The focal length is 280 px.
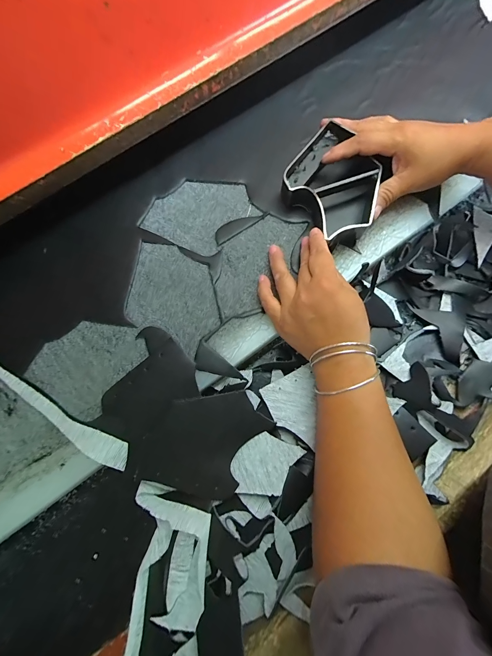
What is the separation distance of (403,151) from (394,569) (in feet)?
1.217

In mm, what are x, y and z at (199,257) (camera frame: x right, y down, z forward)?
(-56, -84, 335)

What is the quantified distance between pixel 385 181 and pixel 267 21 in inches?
8.63

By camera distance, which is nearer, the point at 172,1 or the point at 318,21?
the point at 172,1

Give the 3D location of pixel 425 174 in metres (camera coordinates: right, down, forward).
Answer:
(0.192, -0.163, 0.301)

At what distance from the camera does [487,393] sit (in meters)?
0.296

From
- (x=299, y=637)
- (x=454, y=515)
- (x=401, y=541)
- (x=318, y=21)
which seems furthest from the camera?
(x=318, y=21)

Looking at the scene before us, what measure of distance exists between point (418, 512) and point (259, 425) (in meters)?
0.150

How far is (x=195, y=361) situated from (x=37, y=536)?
24.6cm

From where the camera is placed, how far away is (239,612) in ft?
0.816

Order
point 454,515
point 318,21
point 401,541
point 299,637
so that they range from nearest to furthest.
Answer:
point 401,541 < point 299,637 < point 454,515 < point 318,21

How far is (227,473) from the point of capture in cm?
28.9

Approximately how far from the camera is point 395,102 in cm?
37.7

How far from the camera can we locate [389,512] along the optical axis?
0.655ft

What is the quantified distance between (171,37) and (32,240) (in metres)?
0.261

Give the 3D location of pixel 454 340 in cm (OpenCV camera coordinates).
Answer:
(23.6, 1.4, 31.8)

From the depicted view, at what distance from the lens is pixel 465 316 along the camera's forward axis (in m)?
0.329

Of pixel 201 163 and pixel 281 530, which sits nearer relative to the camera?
pixel 281 530

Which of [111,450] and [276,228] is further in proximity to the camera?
[276,228]

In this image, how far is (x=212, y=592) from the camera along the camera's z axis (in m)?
0.258

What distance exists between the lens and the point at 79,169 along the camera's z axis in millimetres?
300

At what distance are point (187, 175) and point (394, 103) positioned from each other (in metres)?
0.294

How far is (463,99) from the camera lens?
0.376 meters
